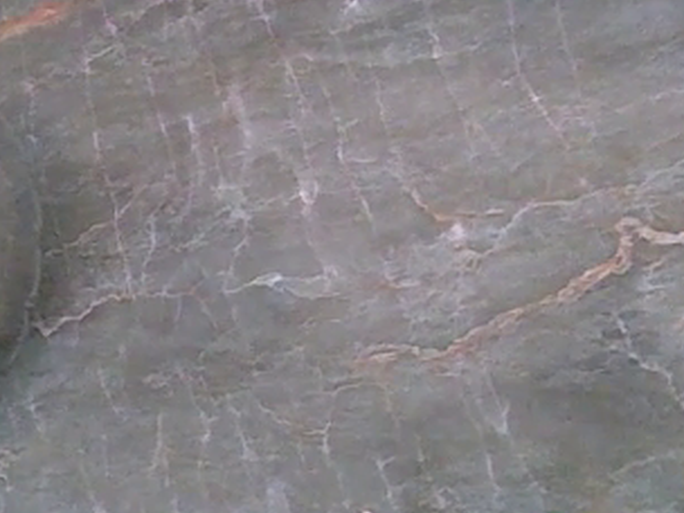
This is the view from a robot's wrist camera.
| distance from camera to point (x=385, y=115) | 203 mm |
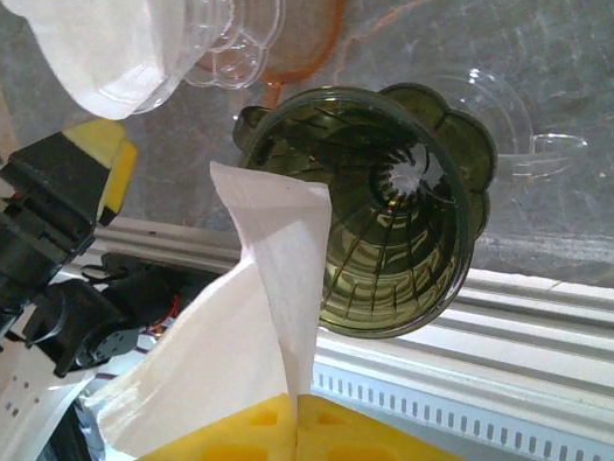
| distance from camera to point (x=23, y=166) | 276 mm |
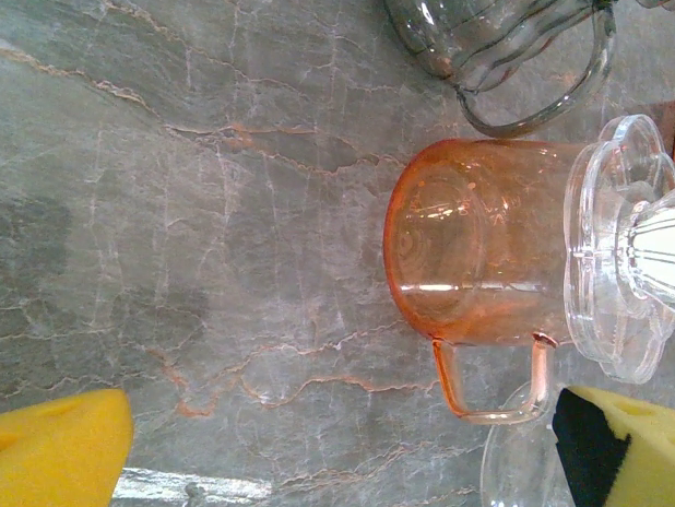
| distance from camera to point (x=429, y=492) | 231 mm |
